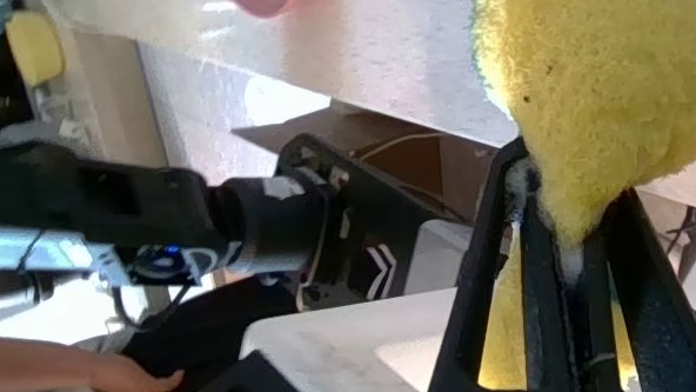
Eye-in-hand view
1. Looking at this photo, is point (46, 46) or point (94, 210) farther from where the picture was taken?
point (46, 46)
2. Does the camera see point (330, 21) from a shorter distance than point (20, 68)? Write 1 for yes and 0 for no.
1
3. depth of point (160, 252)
608 mm
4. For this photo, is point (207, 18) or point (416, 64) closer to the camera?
point (416, 64)
